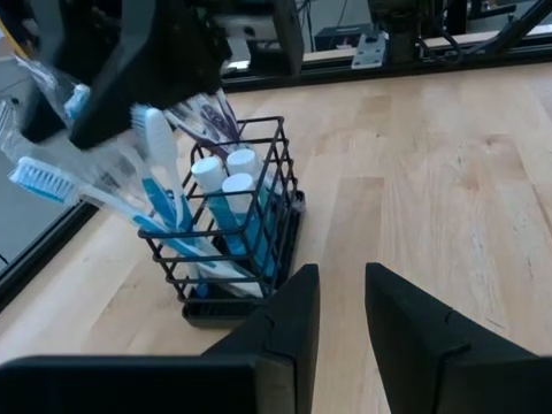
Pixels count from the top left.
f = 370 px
- tool tip to the toothbrush at (37, 176): 18.7 cm
